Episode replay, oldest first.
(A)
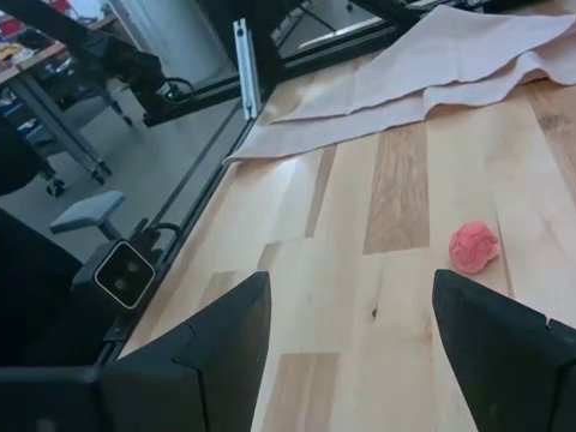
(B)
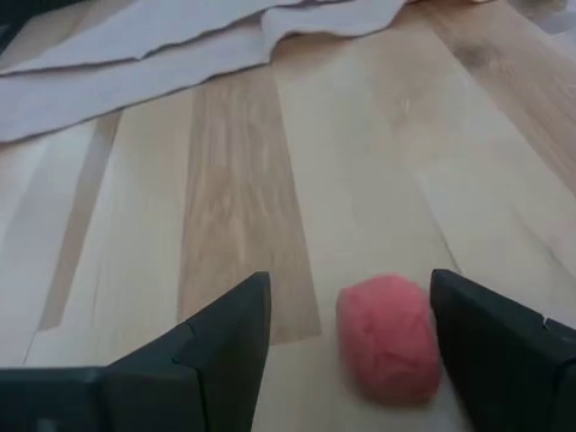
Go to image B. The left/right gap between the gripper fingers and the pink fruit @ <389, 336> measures 0.8 cm right.
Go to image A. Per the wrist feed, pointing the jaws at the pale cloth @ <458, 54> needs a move up.
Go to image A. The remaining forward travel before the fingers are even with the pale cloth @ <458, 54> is 37.4 cm.
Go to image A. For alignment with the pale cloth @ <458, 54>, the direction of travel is right.
